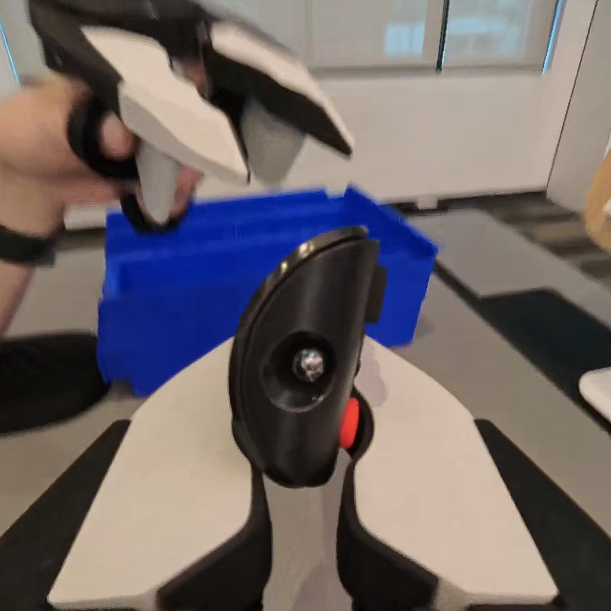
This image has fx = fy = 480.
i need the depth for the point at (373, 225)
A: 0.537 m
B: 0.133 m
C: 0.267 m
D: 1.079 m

A

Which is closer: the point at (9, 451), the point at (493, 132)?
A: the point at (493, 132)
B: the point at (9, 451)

B

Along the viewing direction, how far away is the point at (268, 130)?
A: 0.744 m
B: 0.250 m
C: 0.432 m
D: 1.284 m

B

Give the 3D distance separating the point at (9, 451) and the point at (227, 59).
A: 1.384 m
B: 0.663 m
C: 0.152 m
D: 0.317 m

D

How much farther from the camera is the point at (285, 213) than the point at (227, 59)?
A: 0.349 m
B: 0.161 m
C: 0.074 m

A

